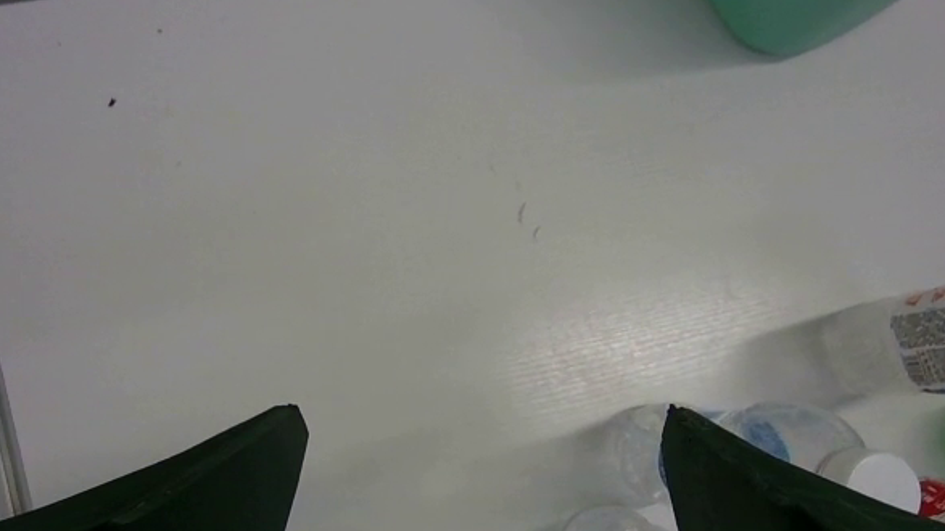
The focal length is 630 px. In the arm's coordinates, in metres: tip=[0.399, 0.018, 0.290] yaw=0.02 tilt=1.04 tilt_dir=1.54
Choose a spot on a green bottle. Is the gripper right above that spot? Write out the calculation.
Green bottle: at (783, 5)
Where the gripper would land: (453, 441)
Gap right in the image ~ 0.218 m
Gap up in the image ~ 0.288 m
Image right, in the arm's axes = (cos(yaw), sin(yaw)) = (cos(0.02), sin(0.02)) = (1.000, 0.020)
Image up, in the arm's axes = (-sin(yaw), cos(yaw)) = (-0.020, 1.000)
Move = gap right * image right + gap up * image up = 0.218 * (1.000, 0.020) + 0.288 * (-0.020, 1.000) = (0.212, 0.292) m
New position = tip + move = (0.399, 0.018) + (0.212, 0.292) = (0.611, 0.310) m
Length of the move = sqrt(0.212**2 + 0.292**2) = 0.361 m
Lined up (within 0.02 m)? 0.361 >= 0.02, so no
